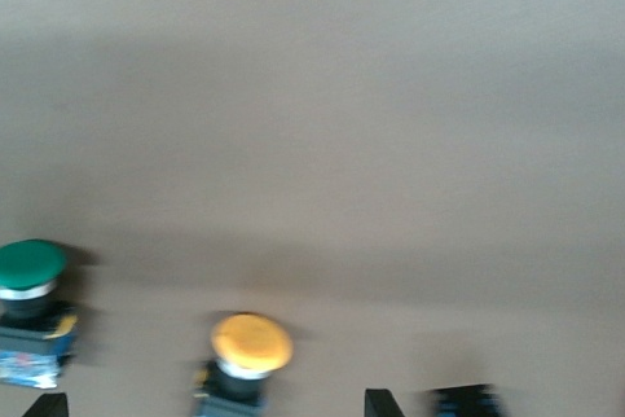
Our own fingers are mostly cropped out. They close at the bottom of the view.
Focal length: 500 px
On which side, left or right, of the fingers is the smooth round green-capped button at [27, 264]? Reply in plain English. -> left
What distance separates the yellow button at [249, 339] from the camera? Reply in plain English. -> Around 26.0 centimetres.
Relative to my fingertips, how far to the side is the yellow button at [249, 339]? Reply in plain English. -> Best guess: 0.9 centimetres to the right.
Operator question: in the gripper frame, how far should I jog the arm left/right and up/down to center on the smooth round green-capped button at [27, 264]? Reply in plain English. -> The gripper should go 10.4 centimetres to the left and 2.7 centimetres up.
